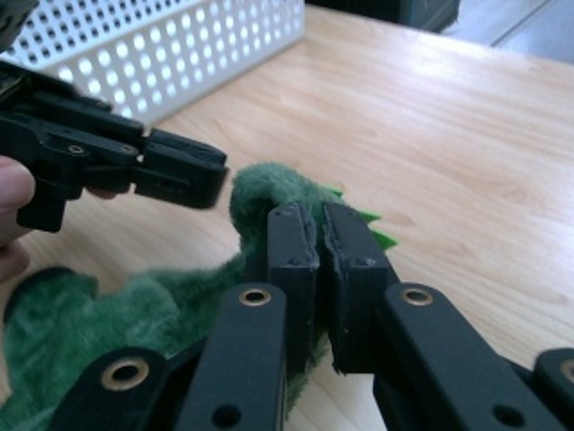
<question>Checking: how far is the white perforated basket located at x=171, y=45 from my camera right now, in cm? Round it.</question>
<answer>31 centimeters from the camera.</answer>
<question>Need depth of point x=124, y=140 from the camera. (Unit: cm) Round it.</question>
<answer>Approximately 19 centimeters.</answer>
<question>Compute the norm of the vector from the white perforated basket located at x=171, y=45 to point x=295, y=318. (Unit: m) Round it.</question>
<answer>0.30 meters or so.</answer>
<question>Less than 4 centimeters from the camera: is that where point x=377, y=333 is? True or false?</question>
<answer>False</answer>
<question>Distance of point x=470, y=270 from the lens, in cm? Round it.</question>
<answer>I'd say 21 centimeters.</answer>
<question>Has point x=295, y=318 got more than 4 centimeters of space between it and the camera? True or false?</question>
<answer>True</answer>
